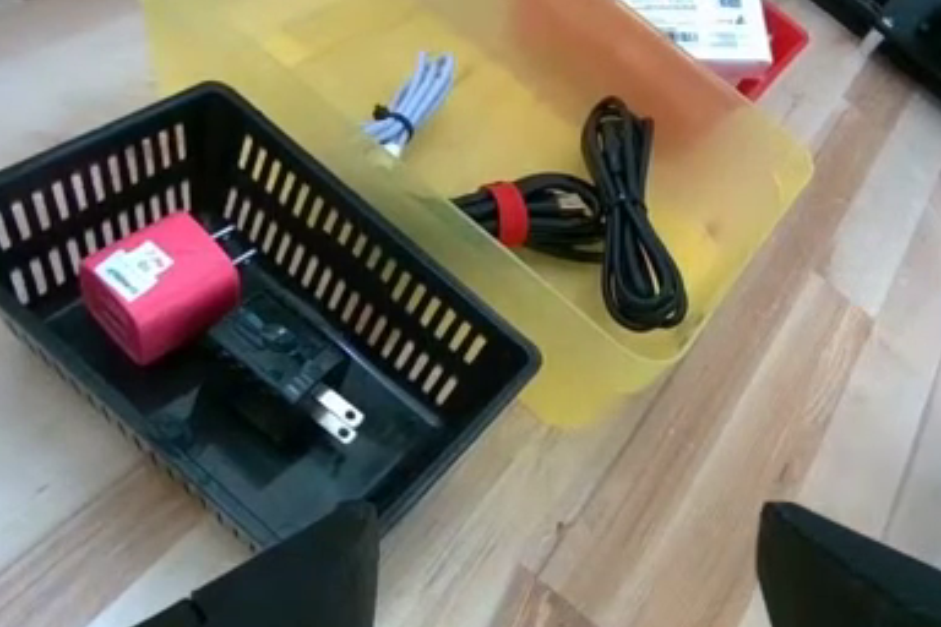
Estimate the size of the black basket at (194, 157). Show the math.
True span ≈ 15.3 cm
Edge pixels: (57, 150), (431, 481)
Span in pixels = √((431 - 57)² + (481 - 150)²) = 499 px
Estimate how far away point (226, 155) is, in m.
0.29
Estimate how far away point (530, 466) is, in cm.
31.2
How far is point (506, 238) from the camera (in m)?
0.34
